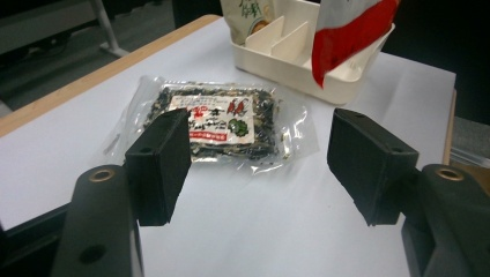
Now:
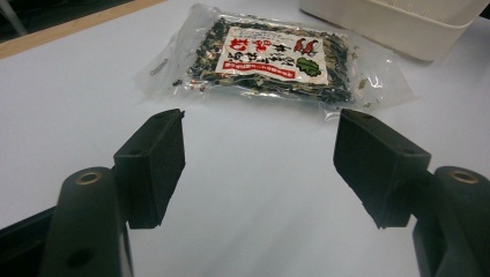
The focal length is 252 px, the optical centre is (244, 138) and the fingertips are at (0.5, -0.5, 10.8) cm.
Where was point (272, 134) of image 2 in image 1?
[208, 195]
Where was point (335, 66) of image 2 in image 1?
[262, 122]
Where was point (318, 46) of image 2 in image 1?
[248, 105]
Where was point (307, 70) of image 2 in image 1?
[237, 131]
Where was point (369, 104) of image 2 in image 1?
[288, 155]
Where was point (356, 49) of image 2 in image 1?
[280, 102]
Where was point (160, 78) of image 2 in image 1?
[112, 156]
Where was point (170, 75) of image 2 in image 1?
[121, 152]
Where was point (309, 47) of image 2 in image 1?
[240, 107]
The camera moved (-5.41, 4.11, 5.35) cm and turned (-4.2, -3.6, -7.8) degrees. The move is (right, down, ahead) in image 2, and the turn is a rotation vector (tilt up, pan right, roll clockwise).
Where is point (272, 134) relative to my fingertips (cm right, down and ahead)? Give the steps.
Match in image 1: (208, 195)
Lens distortion: small
With the camera's turn undone = (208, 195) rotated by (4.2, 3.6, 7.8) degrees = (218, 171)
Disparity in x = 218 - 272 = -54 px
Pixels from centre = 218 - 244 = -26 px
Depth = (focal length * move right - pixels from centre * move ahead) / disparity = (252 * (-5.41) - (-26) * 5.35) / (-54) = (-1363.32 - (-139.1)) / (-54) = -1224.22 / (-54) = 22.7 cm
Right of the camera = (x - centre x) * depth / focal length = (272 - 244) * 22.7 / 252 = 2.5 cm
Down from the camera = (y - centre y) * depth / focal length = (134 - 138) * 22.7 / 252 = -0.4 cm
Offset = (right, down, depth) - fingertips = (2.5, -0.4, 22.7) - (0.5, -0.5, 10.8) = (2.0, 0.1, 11.9) cm
If I closed now, would that point be between the fingertips? no
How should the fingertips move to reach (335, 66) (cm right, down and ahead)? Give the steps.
Match in image 1: (262, 122)
Lens distortion: small
With the camera's turn undone = (262, 122) rotated by (4.2, 3.6, 7.8) degrees = (281, 107)
Disparity in x = 281 - 335 = -54 px
Pixels from centre = 281 - 244 = 37 px
Depth = (focal length * move right - pixels from centre * move ahead) / disparity = (252 * (-5.41) - 37 * 5.35) / (-54) = (-1363.32 - 197.95) / (-54) = -1561.27 / (-54) = 28.9 cm
Right of the camera ≈ 10.5 cm
Down from the camera ≈ -8.4 cm
Offset = (right, down, depth) - fingertips = (10.5, -8.4, 28.9) - (0.5, -0.5, 10.8) = (10.0, -7.9, 18.1) cm
If I closed now, would that point be between the fingertips? no
